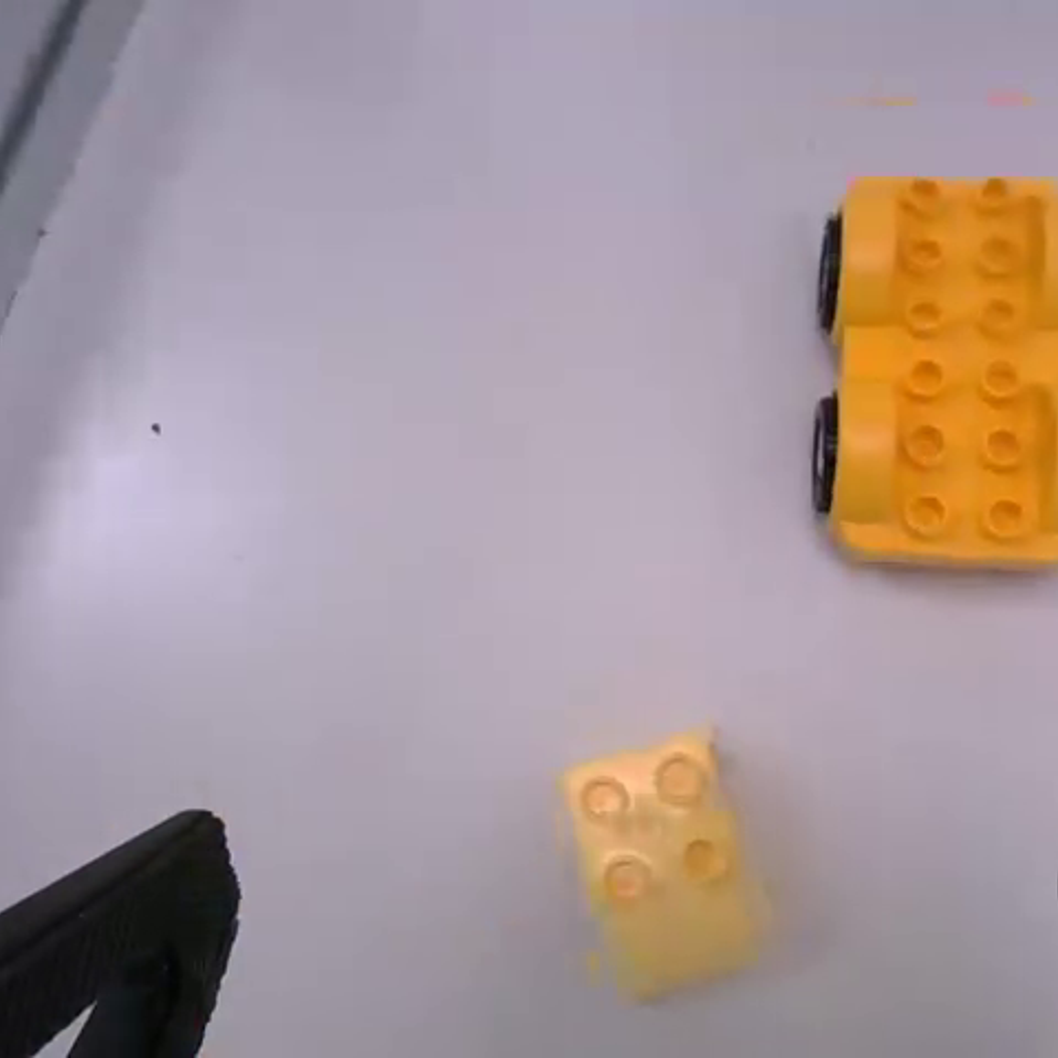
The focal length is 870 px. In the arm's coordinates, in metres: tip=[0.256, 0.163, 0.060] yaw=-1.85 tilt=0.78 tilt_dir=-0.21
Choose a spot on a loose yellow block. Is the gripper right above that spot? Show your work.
Loose yellow block: pixel (666, 860)
Where the gripper would land: (674, 846)
Gap right in the image ≈ -0.002 m
Gap up in the image ≈ -0.003 m
Image right, in the arm's axes = (cos(yaw), sin(yaw)) = (cos(-1.85), sin(-1.85)) = (-0.276, -0.961)
Image up, in the arm's axes = (-sin(yaw), cos(yaw)) = (0.961, -0.276)
Move = gap right × image right + gap up × image up = -0.002 × (-0.276, -0.961) + (-0.003) × (0.961, -0.276) = (-0.002, 0.003) m
Target = tip + move = (0.256, 0.163) + (-0.002, 0.003) = (0.254, 0.166) m
Distance to move = √((-0.002)² + 0.003²) = 0.004 m
Lined up (within 0.02 m)? 0.004 < 0.02, so yes
